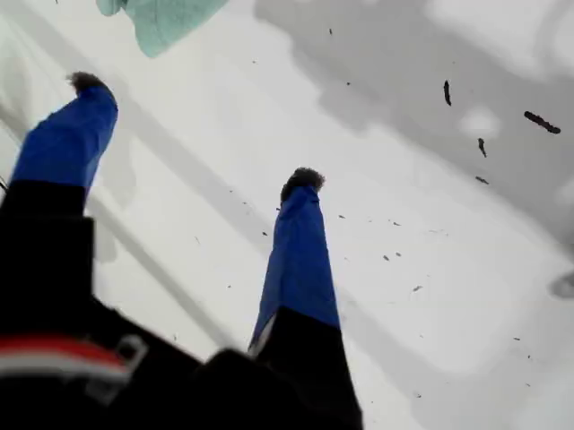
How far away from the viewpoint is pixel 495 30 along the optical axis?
0.567 ft

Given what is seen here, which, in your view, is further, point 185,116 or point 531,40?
point 185,116

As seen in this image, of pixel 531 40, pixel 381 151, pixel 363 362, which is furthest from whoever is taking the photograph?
pixel 363 362

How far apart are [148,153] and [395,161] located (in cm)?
20.7

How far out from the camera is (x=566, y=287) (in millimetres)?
206

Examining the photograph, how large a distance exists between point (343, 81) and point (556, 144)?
10.2cm

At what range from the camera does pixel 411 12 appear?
0.623 ft

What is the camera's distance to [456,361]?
0.269m

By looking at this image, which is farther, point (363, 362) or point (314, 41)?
point (363, 362)

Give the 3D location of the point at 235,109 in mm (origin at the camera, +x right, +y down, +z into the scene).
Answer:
(-31, -67, 277)

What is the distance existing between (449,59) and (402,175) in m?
0.062

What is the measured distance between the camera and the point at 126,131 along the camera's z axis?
353mm

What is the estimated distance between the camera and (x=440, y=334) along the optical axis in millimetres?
265

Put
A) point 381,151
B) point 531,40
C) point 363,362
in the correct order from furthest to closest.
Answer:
point 363,362, point 381,151, point 531,40

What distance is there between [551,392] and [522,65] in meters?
0.176

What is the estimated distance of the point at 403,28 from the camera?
7.67 inches

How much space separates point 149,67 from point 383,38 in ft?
0.559

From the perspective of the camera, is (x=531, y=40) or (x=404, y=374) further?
(x=404, y=374)

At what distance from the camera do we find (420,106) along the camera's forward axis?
20.7 centimetres

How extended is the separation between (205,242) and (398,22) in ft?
0.770

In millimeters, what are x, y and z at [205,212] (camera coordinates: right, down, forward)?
(-62, -2, 349)

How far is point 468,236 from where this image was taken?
0.224 m

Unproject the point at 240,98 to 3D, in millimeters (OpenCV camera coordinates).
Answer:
(-27, -72, 270)
